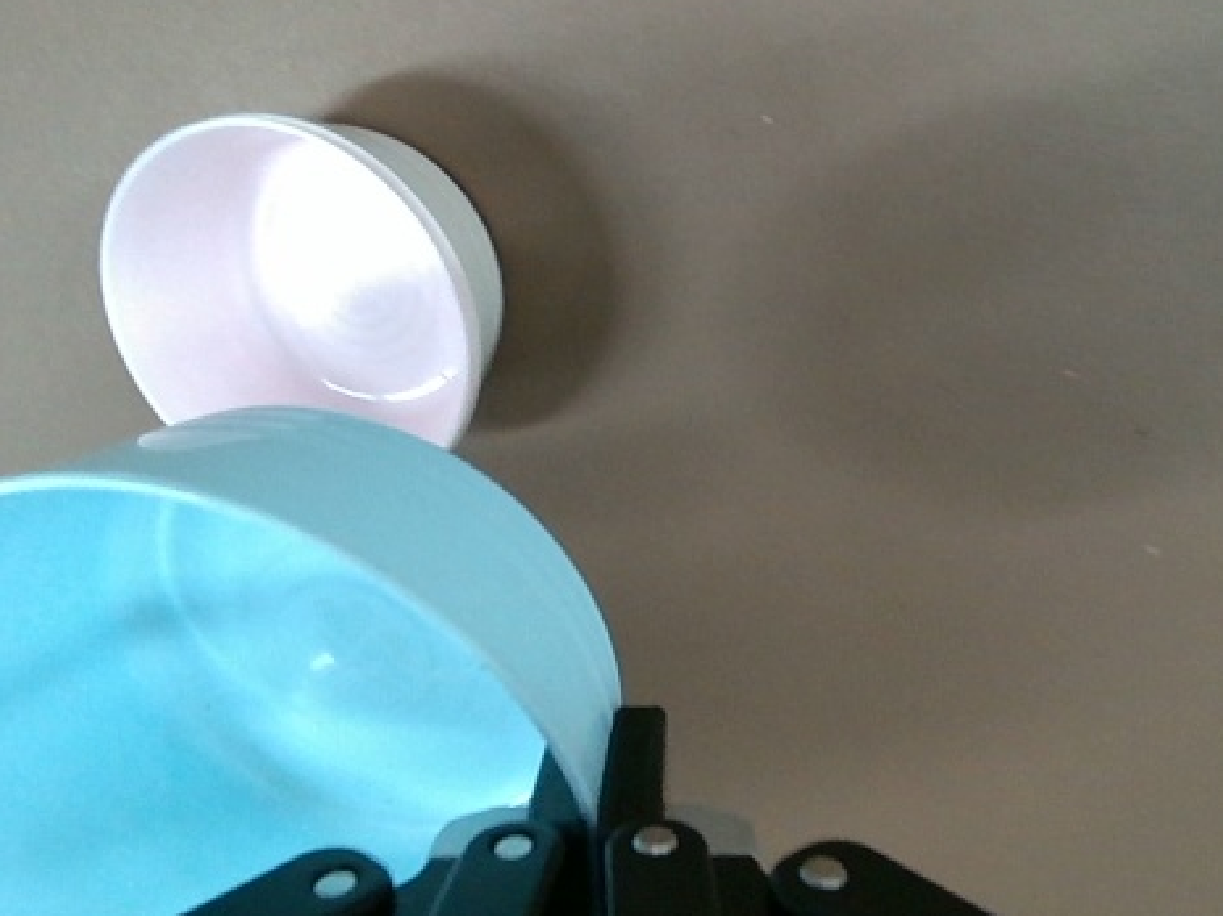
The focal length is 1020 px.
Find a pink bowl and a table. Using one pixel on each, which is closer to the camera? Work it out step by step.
Pink bowl: at (306, 282), depth ≈ 31.9 cm
Table: at (1069, 148), depth ≈ 26.9 cm
Comparison: 26.9 < 31.9
Closer to the camera: table
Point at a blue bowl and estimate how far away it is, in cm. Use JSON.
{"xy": [174, 701], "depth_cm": 18.8}
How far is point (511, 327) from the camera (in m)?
0.333
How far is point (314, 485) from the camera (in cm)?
12.9
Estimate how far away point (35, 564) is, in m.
0.165
